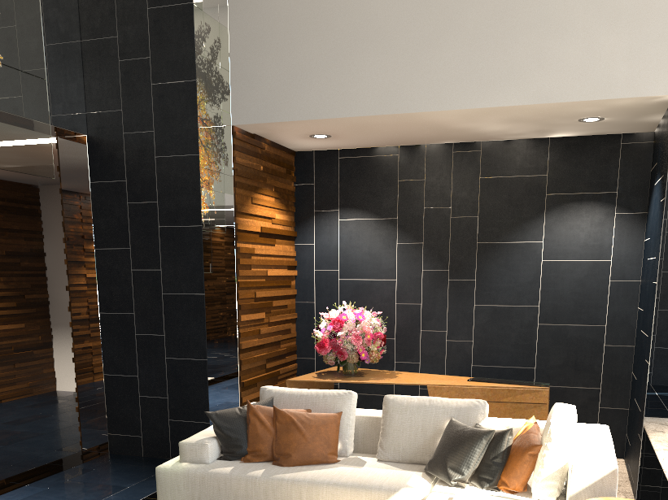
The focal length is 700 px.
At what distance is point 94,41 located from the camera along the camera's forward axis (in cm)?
640

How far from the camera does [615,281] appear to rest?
621cm

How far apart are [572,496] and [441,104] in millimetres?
3021

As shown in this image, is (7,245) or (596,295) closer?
(596,295)

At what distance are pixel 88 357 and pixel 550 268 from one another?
14.0 ft

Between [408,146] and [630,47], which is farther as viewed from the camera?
[408,146]

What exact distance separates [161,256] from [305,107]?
1.72m

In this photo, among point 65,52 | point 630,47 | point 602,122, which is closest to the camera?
point 630,47

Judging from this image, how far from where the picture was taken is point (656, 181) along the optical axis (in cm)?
565

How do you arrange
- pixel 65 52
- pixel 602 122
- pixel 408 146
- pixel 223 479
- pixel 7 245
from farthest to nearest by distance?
pixel 7 245 → pixel 408 146 → pixel 65 52 → pixel 602 122 → pixel 223 479

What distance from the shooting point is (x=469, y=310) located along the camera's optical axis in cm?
660

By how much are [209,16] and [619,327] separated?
4230 mm

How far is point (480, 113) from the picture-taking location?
554cm

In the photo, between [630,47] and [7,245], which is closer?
[630,47]

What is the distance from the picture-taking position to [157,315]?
20.3 ft

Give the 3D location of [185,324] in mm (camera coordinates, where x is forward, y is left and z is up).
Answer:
(6093, 1278, -637)

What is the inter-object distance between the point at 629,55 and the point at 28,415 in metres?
7.11

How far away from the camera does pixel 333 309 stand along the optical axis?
6.37 meters

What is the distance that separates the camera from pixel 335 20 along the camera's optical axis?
226 inches

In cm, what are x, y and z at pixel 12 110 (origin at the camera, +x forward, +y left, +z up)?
(433, 183, 76)

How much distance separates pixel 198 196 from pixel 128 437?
226 cm

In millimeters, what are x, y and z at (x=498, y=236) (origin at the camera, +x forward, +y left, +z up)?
(6552, -1484, 104)

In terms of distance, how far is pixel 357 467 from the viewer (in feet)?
14.2
